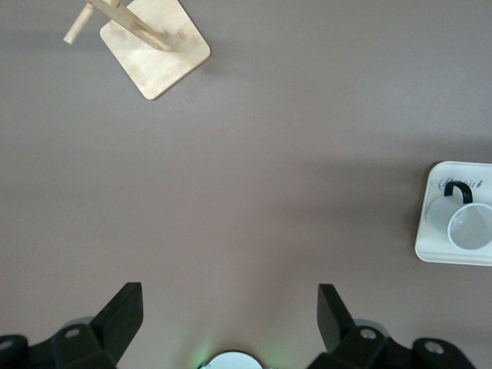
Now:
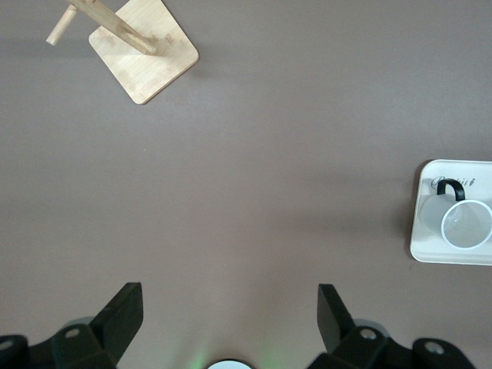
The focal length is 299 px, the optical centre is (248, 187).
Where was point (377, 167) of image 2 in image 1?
[386, 167]
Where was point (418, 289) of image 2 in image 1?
[421, 287]
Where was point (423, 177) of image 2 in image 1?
[431, 179]
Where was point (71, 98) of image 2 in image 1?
[82, 92]
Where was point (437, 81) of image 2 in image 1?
[449, 82]
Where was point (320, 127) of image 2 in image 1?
[330, 126]
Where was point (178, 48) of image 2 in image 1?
[190, 44]
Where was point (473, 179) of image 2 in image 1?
[481, 181]
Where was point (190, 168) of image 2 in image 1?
[199, 164]
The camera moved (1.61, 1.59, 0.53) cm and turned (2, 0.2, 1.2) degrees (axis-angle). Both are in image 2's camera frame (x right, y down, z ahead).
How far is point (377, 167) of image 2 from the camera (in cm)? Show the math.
In image 1: (386, 167)
Lens distortion: small
With the camera's turn undone = (386, 167) rotated by (-2, -0.2, -1.2) degrees = (384, 175)
Parallax in y = 175 - 167 = 8 px, too small to triangulate
Depth by eye: about 61.3 cm
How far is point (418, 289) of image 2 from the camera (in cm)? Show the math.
In image 1: (421, 287)
Lens distortion: small
With the camera's turn undone = (421, 287) rotated by (-2, -0.2, -1.2) degrees = (424, 295)
Parallax in x = 424 - 418 = 6 px, too small to triangulate
Depth by eye: about 65.6 cm
